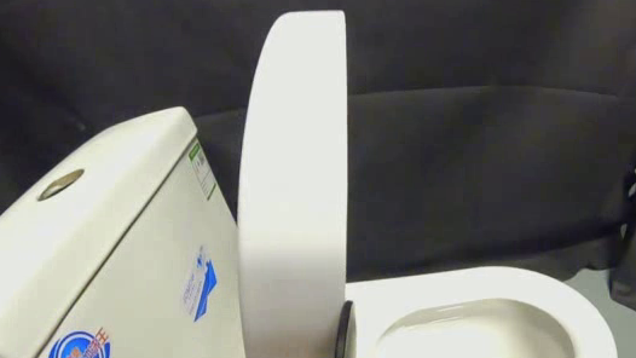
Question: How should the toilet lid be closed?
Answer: Lower it gently, without slamming

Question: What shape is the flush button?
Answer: Round, looking oval at this angle

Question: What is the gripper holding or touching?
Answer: No gripper is clearly visible, so it can't be seen holding or touching anything.

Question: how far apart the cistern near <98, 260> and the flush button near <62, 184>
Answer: About 115 millimetres

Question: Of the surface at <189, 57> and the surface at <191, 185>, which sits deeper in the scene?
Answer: The surface at <189, 57>

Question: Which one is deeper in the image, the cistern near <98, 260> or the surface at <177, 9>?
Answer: The surface at <177, 9>

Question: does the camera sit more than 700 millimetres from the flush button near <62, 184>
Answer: No

